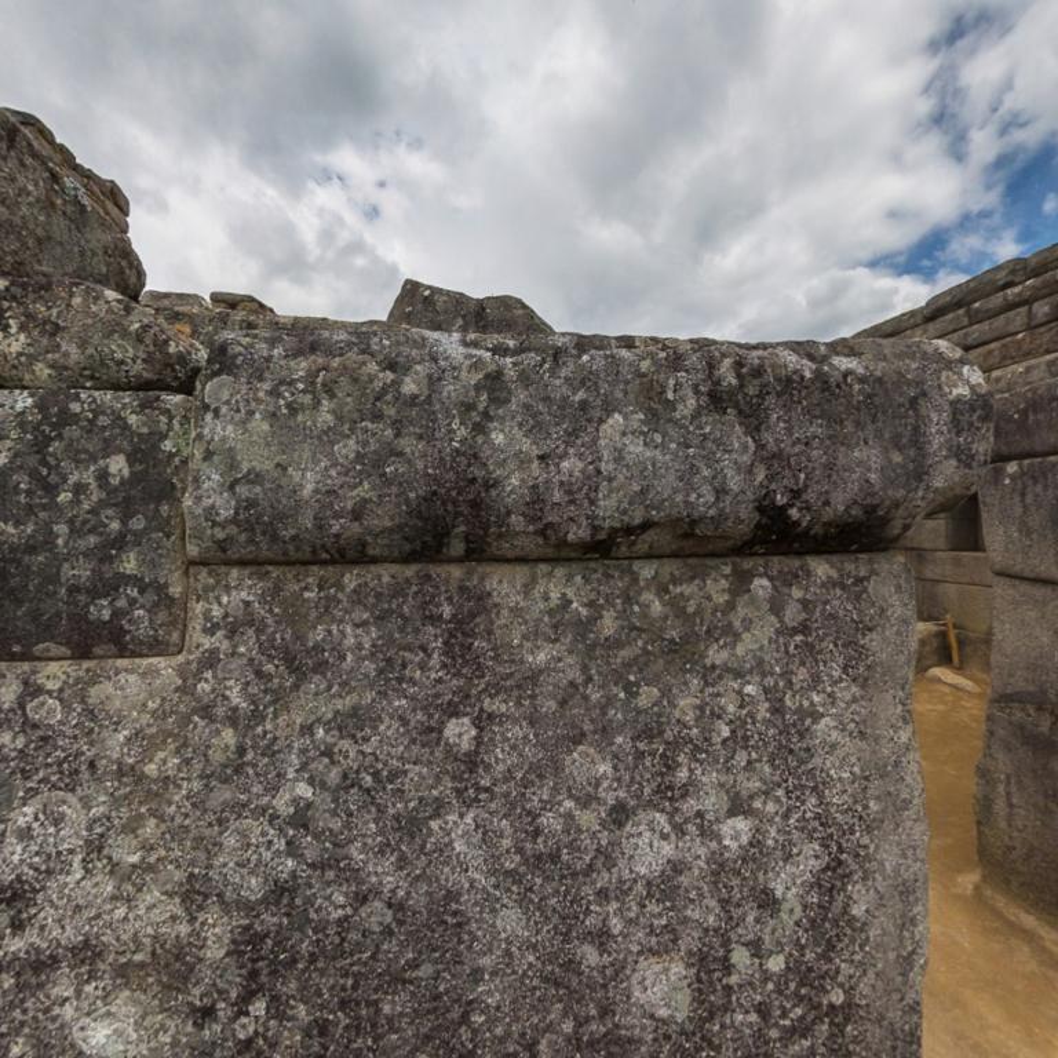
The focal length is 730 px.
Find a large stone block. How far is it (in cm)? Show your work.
Position in the image: (575, 447)
Opposite edges: (194, 452), (988, 436)
Span in the image = √((988 - 194)² + (452 - 436)²) = 794 px
Real span ≈ 120.0 cm
Distance = focal length · real span / span in the image = 730 · 120.0 / 794 = 110.3 cm
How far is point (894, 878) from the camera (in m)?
1.140
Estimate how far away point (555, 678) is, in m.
1.111
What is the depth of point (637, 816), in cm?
109.3
